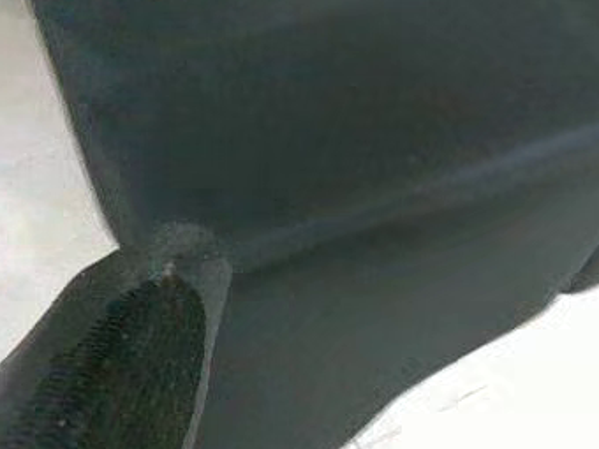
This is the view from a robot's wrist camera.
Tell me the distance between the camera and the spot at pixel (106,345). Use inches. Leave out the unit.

2.9

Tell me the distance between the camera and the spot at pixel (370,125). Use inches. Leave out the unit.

8.4

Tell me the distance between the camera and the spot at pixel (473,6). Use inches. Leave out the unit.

9.6

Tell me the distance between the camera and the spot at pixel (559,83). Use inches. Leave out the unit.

9.0

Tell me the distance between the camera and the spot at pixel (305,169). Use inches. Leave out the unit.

8.0

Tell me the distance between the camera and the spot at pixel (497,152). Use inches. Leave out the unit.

8.3

